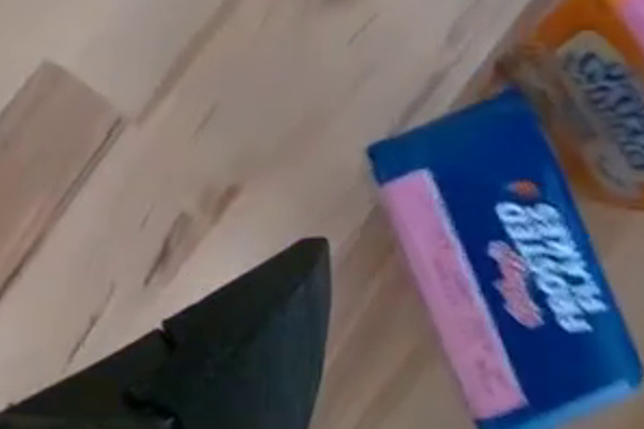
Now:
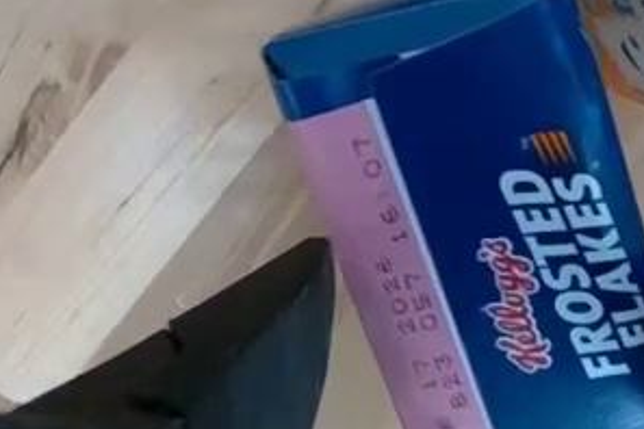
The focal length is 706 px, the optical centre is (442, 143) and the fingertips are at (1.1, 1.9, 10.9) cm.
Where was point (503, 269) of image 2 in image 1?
[503, 260]
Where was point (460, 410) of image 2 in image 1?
[490, 354]
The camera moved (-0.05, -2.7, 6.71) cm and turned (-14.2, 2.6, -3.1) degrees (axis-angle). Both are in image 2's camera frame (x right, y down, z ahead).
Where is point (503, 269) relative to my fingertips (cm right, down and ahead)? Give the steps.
Same point in image 1: (503, 260)
Lens distortion: small
Without the rotation = (503, 260) rotated by (14.2, -2.6, 3.1) degrees = (469, 86)
Parallax in y = 86 − 269 = -183 px
Pixels from centre = 86 − 143 = -57 px
Depth = (focal length × move down − pixels from centre × move ahead) ÷ parallax = (706 × (-2.7) − (-57) × 6.71) ÷ (-183) = (-1906.2 − (-382.47)) ÷ (-183) = -1523.73 ÷ (-183) = 8.3 cm
Right of the camera = (x − centre x) × depth ÷ focal length = (503 − 442) × 8.3 ÷ 706 = 0.7 cm
Down from the camera = (y − centre y) × depth ÷ focal length = (269 − 143) × 8.3 ÷ 706 = 1.5 cm
From the fingertips = (right, down, depth) − fingertips = (0.7, 1.5, 8.3) − (1.1, 1.9, 10.9) = (-0.4, -0.4, -2.6) cm
Would closing now pinch that exact spot? maybe
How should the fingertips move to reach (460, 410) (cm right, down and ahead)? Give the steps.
Same point in image 1: (490, 354)
Lens distortion: small
Without the rotation = (490, 354) rotated by (14.2, -2.6, 3.1) degrees = (450, 174)
Parallax in y = 174 − 410 = -236 px
Pixels from centre = 174 − 143 = 31 px
Depth = (focal length × move down − pixels from centre × move ahead) ÷ parallax = (706 × (-2.7) − 31 × 6.71) ÷ (-236) = (-1906.2 − 208.01) ÷ (-236) = -2114.21 ÷ (-236) = 9.0 cm
Right of the camera = (x − centre x) × depth ÷ focal length = (460 − 442) × 9.0 ÷ 706 = 0.2 cm
Down from the camera = (y − centre y) × depth ÷ focal length = (410 − 143) × 9.0 ÷ 706 = 3.4 cm
From the fingertips = (right, down, depth) − fingertips = (0.2, 3.4, 9.0) − (1.1, 1.9, 10.9) = (-0.9, 1.5, -1.9) cm
Would closing now pinch that exact spot? yes
